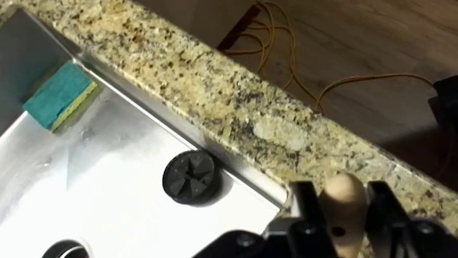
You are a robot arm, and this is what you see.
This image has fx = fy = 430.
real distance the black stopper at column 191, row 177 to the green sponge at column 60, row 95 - 29.1 centimeters.
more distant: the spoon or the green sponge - The green sponge.
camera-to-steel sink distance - 64.8 centimeters.
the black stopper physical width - 8.8 centimeters.
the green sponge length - 11.2 centimeters.
